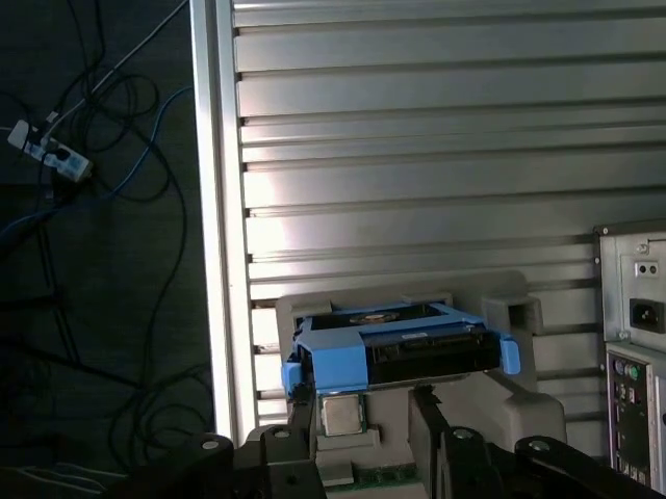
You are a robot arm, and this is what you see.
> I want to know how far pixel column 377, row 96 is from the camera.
Roughly 35.9 centimetres from the viewpoint.
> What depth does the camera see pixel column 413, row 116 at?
36.0 centimetres or so.
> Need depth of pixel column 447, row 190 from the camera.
That's 36.0 centimetres.
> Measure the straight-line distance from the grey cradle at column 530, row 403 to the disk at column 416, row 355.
Around 7.2 centimetres, point to point.
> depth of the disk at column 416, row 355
Roughly 20.4 centimetres.
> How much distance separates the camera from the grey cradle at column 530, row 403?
That's 21.8 centimetres.
